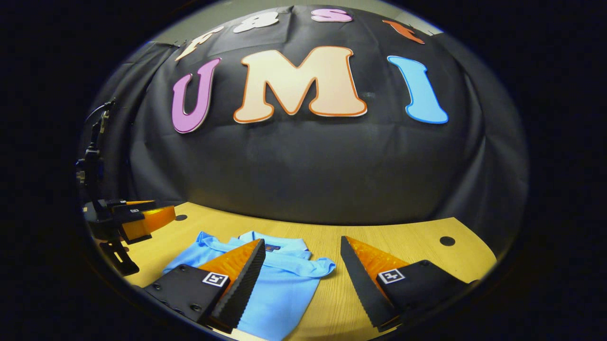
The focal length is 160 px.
- farther one between the spot at (218, 183) and the shirt seen at (285, 279): spot at (218, 183)
- point-to-point distance the spot at (349, 257)–the shirt seen at (285, 279) (millimetres): 158
- the spot at (417, 239) z distance from camera (millimetres): 275
- the spot at (352, 126) behind the spot at (349, 257) (depth) (millimetres): 228
- the spot at (400, 237) depth from viewpoint (millimetres): 303
- the spot at (333, 144) camera depth (millimetres): 361
- the spot at (346, 121) z-depth (millimetres): 344
